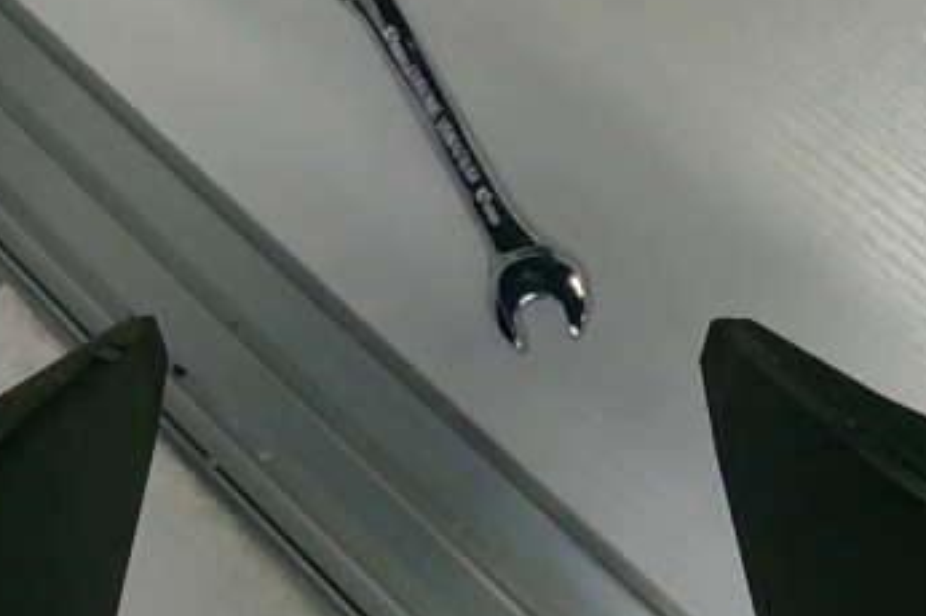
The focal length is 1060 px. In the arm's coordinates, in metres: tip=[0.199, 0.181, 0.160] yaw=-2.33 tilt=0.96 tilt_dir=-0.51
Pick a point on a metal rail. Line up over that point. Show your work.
Metal rail: at (242, 309)
Spot straight below the gripper: (634, 295)
Error right in the image ≈ -0.137 m
Error up in the image ≈ -0.006 m
Image right, in the arm's axes = (cos(yaw), sin(yaw)) = (cos(-2.33), sin(-2.33)) = (-0.688, -0.725)
Image up, in the arm's axes = (-sin(yaw), cos(yaw)) = (0.725, -0.688)
Move = error right × image right + error up × image up = -0.137 × (-0.688, -0.725) + (-0.006) × (0.725, -0.688) = (0.090, 0.103) m
Target = tip + move = (0.199, 0.181) + (0.090, 0.103) = (0.289, 0.284) m
Length of the move = √(0.090² + 0.103²) = 0.137 m
Already lined up (within 0.02 m)? 0.137 ≥ 0.02, so no
